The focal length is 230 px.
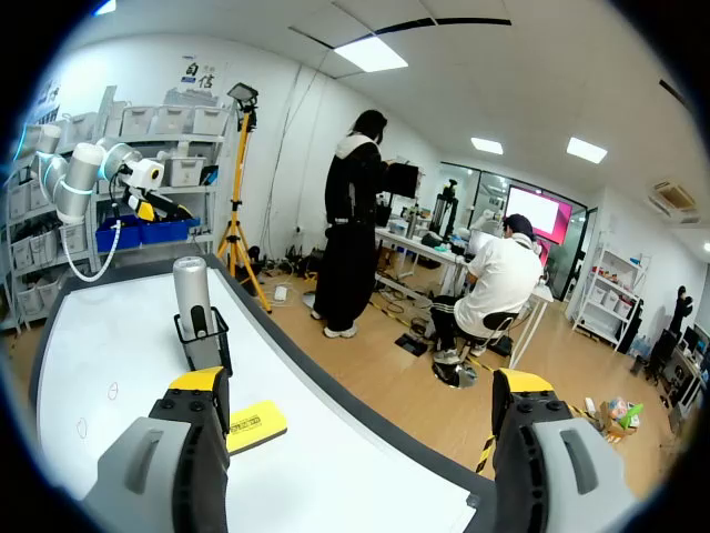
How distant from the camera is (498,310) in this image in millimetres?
1141

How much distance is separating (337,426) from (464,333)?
4.157 feet

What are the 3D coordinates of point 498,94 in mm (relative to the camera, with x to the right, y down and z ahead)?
(1663, -2126, 1836)

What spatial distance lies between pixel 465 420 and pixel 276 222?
273.4 centimetres

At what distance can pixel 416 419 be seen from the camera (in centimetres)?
112.8

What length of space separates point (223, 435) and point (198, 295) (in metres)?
0.266

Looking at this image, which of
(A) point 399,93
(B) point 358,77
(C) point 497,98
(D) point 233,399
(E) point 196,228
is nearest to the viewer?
(D) point 233,399

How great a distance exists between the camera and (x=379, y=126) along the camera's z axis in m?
1.367

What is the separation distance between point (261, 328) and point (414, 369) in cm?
136.9

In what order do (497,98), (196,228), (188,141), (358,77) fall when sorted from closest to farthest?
(188,141)
(196,228)
(497,98)
(358,77)

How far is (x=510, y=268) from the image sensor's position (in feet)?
3.550

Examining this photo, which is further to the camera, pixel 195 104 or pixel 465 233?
pixel 465 233

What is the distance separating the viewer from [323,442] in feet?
0.831

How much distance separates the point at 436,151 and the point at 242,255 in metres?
5.107

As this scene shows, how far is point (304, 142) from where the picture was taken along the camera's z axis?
253.3cm

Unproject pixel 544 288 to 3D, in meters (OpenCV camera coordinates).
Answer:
(1.477, 0.133, 1.455)

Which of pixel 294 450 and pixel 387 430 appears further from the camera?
pixel 387 430

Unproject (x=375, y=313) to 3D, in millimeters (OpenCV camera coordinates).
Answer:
(144, 403, 2220)

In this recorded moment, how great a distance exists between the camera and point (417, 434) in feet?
3.351

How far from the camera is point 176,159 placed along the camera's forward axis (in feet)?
3.849

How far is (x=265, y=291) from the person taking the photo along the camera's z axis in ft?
7.061

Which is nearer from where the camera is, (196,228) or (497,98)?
(196,228)

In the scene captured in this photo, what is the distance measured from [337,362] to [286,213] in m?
1.980
